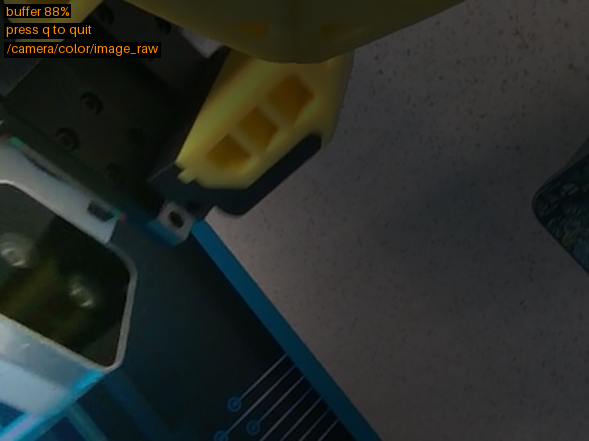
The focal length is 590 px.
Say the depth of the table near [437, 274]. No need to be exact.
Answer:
about 0.49 m
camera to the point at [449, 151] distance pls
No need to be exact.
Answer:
about 0.42 m
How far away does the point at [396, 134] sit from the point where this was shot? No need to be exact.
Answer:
about 0.44 m
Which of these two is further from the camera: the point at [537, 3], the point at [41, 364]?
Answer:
the point at [537, 3]
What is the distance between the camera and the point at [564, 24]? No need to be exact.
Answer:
about 0.33 m
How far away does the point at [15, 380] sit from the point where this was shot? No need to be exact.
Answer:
about 0.13 m
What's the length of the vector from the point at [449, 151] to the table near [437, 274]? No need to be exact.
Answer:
about 0.12 m
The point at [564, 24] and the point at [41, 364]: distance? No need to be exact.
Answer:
about 0.32 m
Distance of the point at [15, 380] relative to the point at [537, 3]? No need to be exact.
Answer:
about 0.32 m
